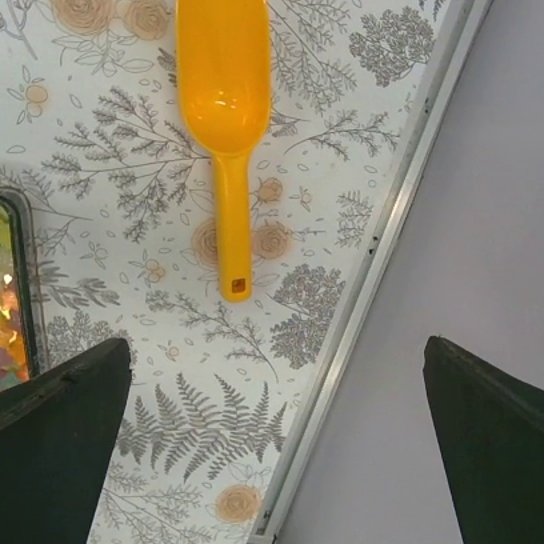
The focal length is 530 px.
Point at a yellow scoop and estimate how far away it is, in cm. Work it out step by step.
Location: (223, 16)
Endpoints: (188, 128), (266, 128)
Span in the image = 266 − 188 = 78 px
True span ≈ 5.1 cm
Distance from the camera = focal length × true span ÷ span in the image = 530 × 5.1 ÷ 78 = 34.7 cm
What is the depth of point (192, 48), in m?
0.32
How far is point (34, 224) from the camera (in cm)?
36.3
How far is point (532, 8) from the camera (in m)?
0.38
